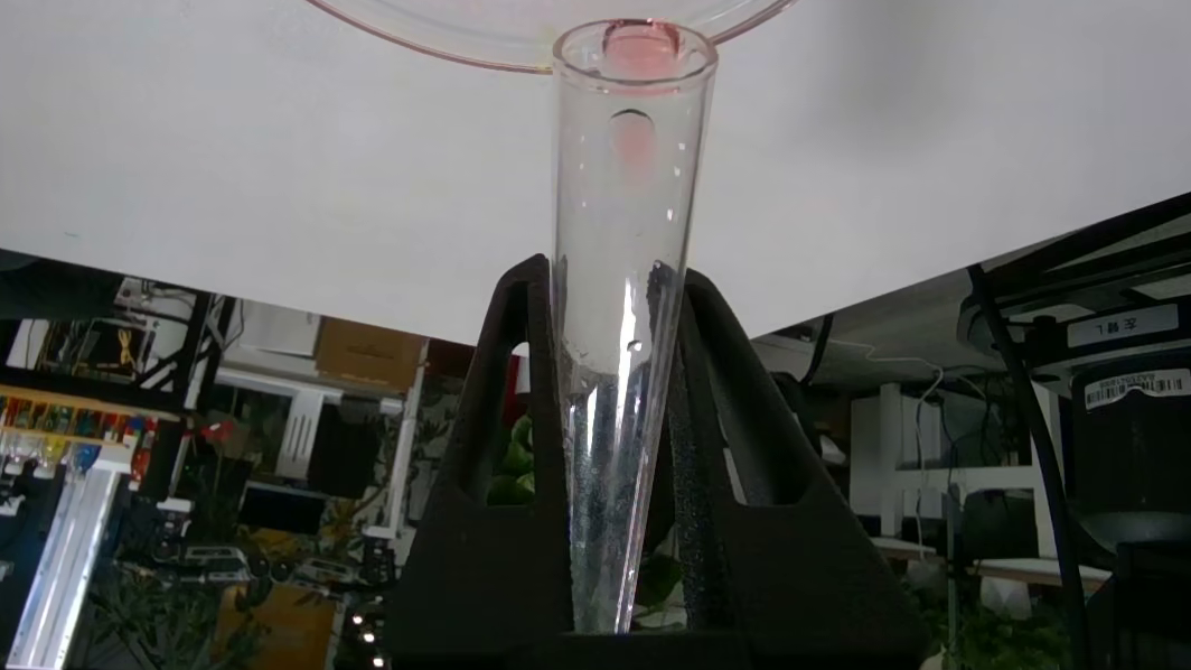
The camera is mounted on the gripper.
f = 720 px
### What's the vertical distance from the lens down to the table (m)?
The camera is at 0.111 meters.

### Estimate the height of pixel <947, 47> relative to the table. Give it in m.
Its height is 0.000 meters.

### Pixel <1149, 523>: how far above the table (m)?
It's 0.083 meters up.

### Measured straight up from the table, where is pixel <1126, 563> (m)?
Its height is 0.097 meters.

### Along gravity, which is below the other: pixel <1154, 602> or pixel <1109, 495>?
Pixel <1109, 495> is lower.

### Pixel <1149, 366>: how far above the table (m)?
Its height is 0.025 meters.

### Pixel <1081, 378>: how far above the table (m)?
It's 0.025 meters up.

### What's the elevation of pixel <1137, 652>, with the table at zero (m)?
It's 0.128 meters up.

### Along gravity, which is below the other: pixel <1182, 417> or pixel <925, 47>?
Pixel <925, 47> is lower.

